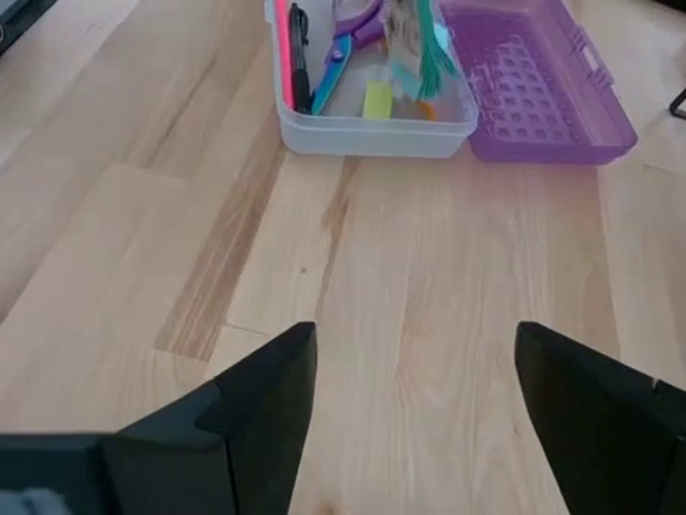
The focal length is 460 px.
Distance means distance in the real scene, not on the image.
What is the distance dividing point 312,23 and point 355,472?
327 millimetres

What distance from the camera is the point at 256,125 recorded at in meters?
0.307

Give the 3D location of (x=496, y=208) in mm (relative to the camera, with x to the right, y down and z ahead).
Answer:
(107, -34, 313)

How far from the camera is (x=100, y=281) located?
0.771 feet

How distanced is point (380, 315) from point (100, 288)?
0.143m

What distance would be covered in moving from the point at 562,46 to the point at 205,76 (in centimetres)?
30.9

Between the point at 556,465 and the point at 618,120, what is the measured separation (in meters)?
0.342

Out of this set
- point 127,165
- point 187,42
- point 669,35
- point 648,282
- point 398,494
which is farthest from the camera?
point 669,35

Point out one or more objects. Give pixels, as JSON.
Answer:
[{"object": "clear case", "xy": [376, 126]}]

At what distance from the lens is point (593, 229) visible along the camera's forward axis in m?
0.322

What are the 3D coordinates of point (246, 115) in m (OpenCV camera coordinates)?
(-0.063, -0.094, 0.310)

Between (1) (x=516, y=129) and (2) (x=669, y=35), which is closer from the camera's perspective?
(1) (x=516, y=129)

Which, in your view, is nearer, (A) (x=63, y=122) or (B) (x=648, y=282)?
(A) (x=63, y=122)

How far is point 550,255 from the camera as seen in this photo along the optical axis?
11.86 inches

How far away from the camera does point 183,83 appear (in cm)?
31.3

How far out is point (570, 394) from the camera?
0.259ft

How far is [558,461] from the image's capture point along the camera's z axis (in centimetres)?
8.4

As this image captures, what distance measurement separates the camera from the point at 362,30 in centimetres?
35.3
